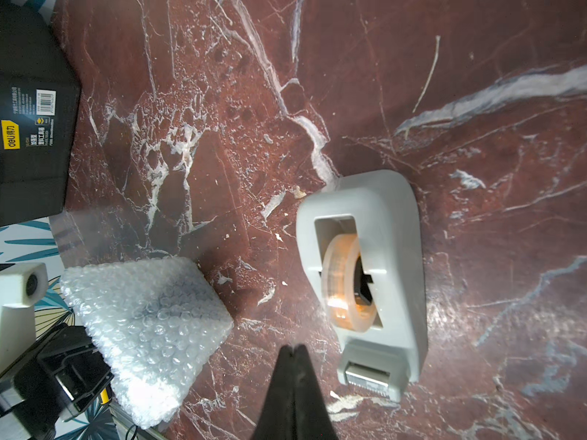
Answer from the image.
So how far away from us is the table at <254, 242> in this picture? Answer in centimetres.

I'd estimate 23.1 cm.

Find the depth of the tape dispenser at <364, 267>. Answer in centimetres.

About 12.8 cm from the camera.

From where this photo was taken, how far away is the spot at <389, 312>? Answer in centimetres.

Roughly 13.1 cm from the viewpoint.

Tell me the distance from the camera to the spot at <139, 348>. Answer in centimetres.

Estimated at 19.7 cm.

Check which of the spot at <72, 250> and the spot at <448, 239> is farther from the camera.

It would be the spot at <72, 250>.

depth of the spot at <346, 365>
Answer in centimetres.

It's about 14.6 cm away.

